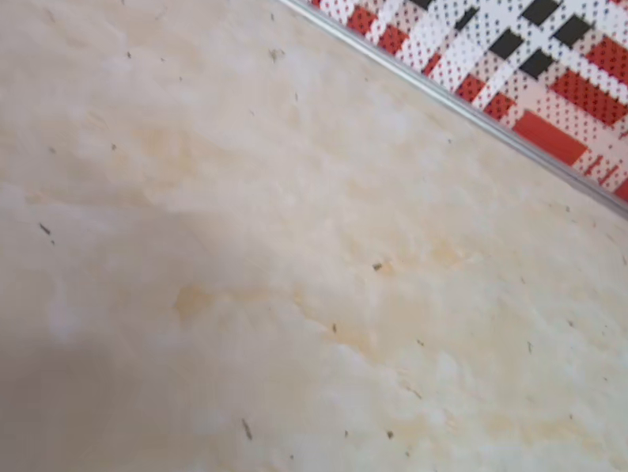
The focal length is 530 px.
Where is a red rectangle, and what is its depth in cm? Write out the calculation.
Pixel: (536, 131)
Edge pixels: (518, 119), (579, 156)
Size in the image = √((579 - 518)² + (156 - 119)²) = 71 px
Actual size ≈ 6.5 cm
Depth = focal length · actual size / size in the image = 530 · 6.5 / 71 = 48.5 cm
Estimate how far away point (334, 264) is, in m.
0.271
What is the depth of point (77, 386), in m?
0.190
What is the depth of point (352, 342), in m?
0.250
